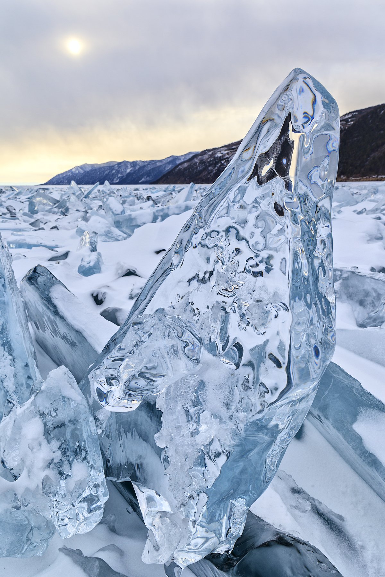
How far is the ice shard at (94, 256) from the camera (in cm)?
196.1
